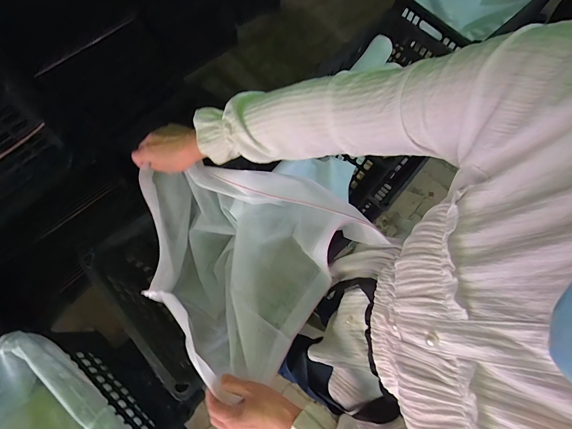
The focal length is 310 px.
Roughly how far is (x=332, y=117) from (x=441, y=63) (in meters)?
0.109

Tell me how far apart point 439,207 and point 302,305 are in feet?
1.119

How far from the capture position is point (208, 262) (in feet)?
2.194

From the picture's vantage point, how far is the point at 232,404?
430mm

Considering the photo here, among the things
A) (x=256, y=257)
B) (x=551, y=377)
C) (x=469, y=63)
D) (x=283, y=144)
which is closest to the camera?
(x=551, y=377)

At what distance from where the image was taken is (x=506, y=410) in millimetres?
189

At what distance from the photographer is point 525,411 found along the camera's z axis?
0.183 meters

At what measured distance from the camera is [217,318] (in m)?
0.672

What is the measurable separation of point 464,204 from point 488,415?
0.145m

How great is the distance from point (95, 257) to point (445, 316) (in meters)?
0.547

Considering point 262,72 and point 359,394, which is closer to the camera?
point 359,394

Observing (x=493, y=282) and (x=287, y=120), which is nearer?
(x=493, y=282)

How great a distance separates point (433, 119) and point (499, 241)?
0.111 m

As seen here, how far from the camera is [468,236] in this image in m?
0.231

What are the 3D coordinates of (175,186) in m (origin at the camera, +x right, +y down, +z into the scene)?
(-0.205, -0.051, 0.567)

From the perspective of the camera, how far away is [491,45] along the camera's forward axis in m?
0.224

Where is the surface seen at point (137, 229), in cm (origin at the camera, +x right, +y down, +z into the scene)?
(-27.9, 2.8, 57.7)

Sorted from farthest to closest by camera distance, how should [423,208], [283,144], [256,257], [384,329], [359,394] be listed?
1. [423,208]
2. [256,257]
3. [359,394]
4. [283,144]
5. [384,329]

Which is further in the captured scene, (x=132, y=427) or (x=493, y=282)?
(x=132, y=427)

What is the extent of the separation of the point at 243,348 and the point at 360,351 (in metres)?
0.184

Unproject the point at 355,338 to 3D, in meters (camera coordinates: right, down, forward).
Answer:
(0.102, 0.181, 0.449)

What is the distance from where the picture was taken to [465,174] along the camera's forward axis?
0.258 metres

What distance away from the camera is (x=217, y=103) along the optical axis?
127.6 centimetres
